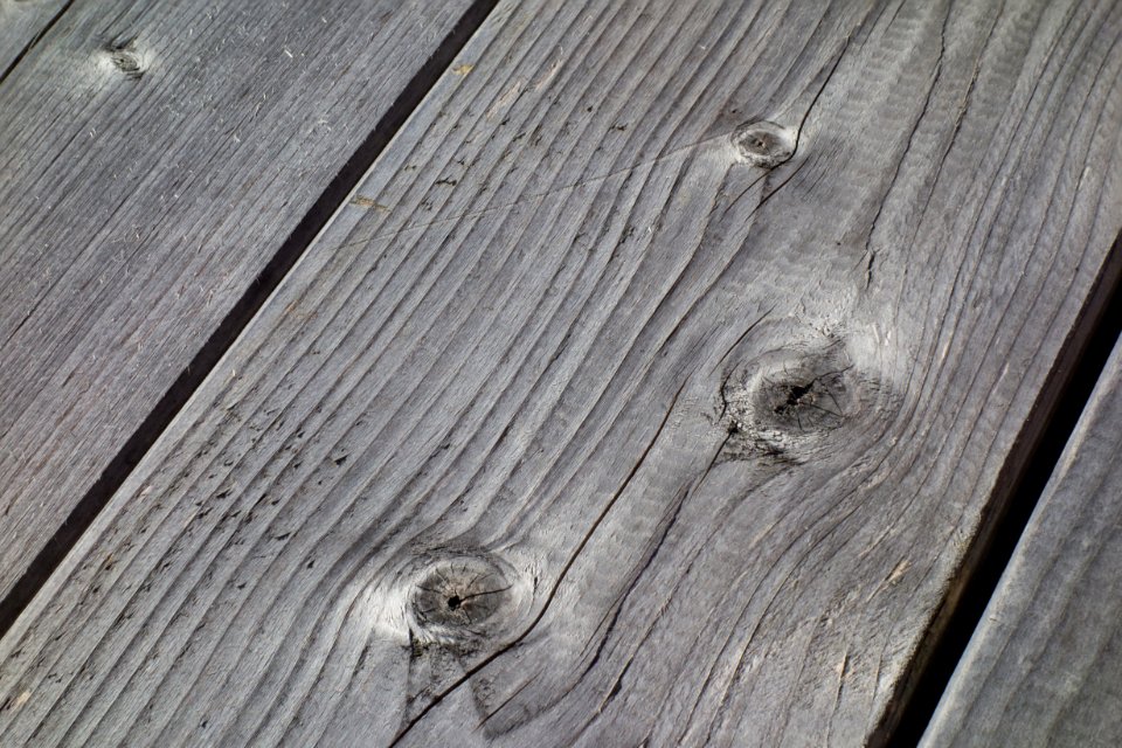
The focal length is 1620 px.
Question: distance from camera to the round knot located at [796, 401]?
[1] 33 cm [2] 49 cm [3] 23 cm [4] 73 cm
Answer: 1

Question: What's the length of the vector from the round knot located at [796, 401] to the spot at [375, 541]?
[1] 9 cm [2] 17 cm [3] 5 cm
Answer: 1

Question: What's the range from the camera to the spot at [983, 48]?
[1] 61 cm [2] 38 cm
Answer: 2

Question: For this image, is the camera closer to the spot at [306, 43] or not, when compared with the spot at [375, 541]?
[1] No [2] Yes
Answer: 1

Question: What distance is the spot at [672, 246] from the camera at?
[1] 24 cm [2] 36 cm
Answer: 2

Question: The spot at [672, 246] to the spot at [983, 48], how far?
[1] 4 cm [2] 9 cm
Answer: 2

